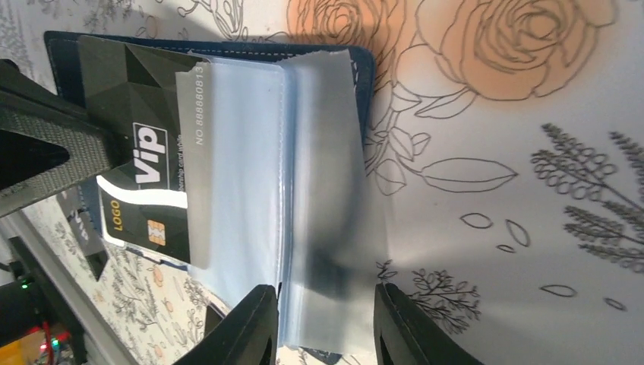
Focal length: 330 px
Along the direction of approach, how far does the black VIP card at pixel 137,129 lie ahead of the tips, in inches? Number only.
1.9
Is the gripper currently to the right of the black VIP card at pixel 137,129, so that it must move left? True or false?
True
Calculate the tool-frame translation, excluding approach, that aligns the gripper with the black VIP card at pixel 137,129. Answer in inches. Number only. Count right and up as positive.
[-2.9, 1.5]
